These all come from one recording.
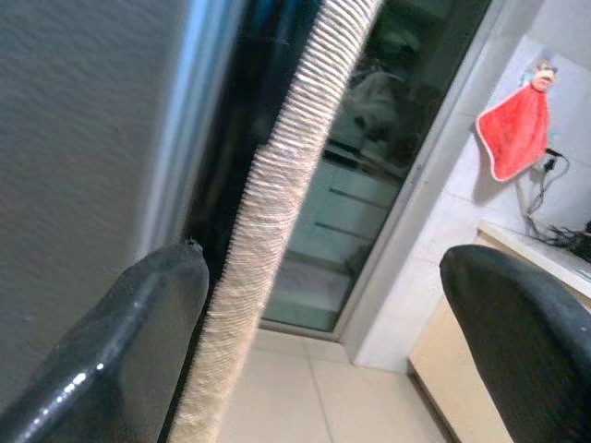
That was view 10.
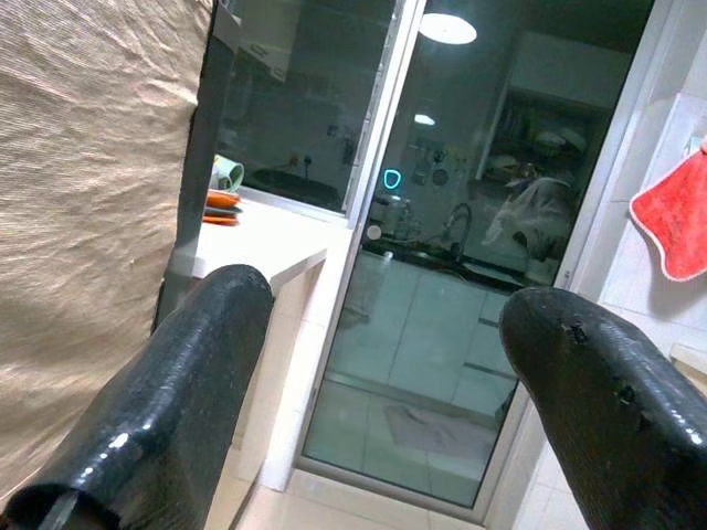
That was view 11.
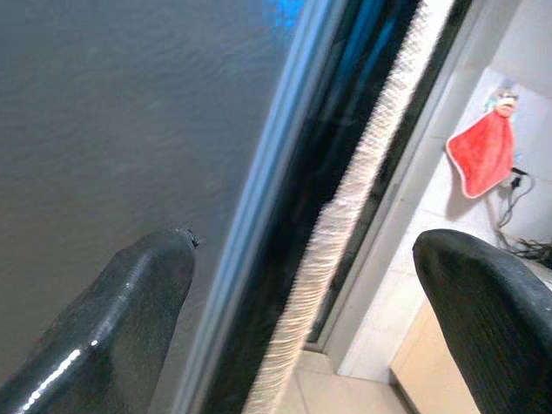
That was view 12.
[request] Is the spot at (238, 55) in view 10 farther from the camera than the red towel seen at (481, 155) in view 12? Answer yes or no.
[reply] No
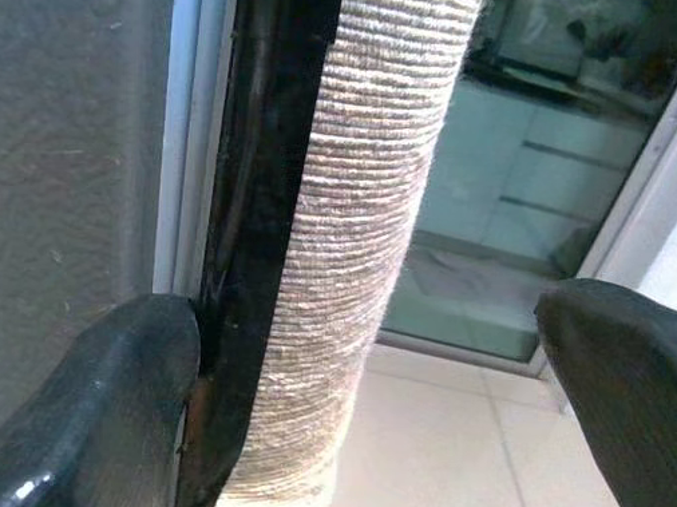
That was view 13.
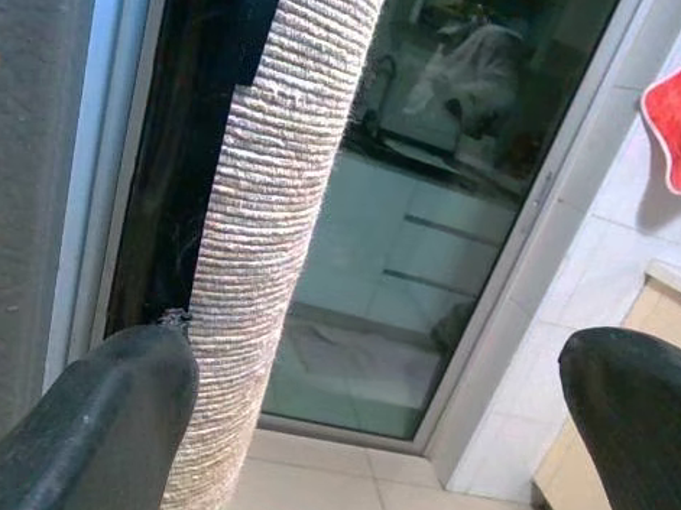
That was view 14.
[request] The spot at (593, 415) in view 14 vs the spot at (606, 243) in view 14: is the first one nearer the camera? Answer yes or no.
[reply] Yes
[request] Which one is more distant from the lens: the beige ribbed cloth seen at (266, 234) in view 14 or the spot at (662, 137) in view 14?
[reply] The spot at (662, 137) in view 14
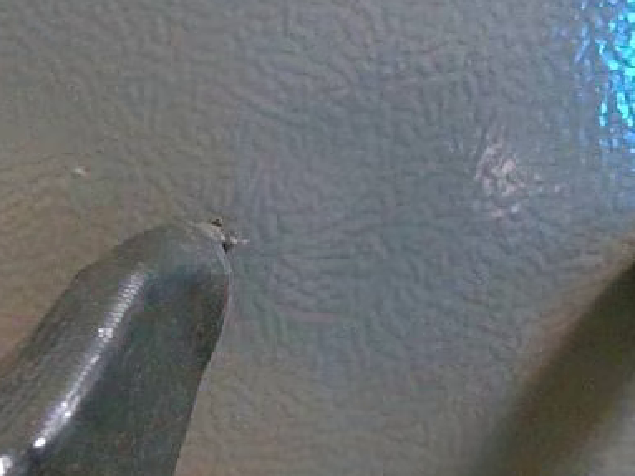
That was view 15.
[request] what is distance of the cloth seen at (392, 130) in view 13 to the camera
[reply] Approximately 8.3 cm
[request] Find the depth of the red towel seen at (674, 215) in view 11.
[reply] Approximately 95.3 cm
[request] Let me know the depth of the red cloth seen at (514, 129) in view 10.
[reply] Approximately 104.3 cm
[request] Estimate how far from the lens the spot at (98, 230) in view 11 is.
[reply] Approximately 35.1 cm
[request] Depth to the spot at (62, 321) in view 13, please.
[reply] Approximately 10.2 cm
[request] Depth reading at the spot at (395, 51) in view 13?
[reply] Approximately 7.5 cm
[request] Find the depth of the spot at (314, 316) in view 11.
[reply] Approximately 110.0 cm
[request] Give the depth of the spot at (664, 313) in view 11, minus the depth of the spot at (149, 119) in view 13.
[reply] 92.2 cm
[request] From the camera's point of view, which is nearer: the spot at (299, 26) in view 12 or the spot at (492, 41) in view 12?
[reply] The spot at (299, 26) in view 12
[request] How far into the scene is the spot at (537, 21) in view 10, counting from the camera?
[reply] Approximately 98.7 cm
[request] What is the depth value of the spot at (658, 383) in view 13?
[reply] Approximately 6.9 cm
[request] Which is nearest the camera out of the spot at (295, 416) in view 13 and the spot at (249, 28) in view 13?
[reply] The spot at (249, 28) in view 13
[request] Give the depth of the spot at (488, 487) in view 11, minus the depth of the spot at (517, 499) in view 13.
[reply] 19.9 cm
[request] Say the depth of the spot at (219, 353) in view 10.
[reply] Approximately 11.9 cm
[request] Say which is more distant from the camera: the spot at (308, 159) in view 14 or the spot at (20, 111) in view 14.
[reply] The spot at (308, 159) in view 14
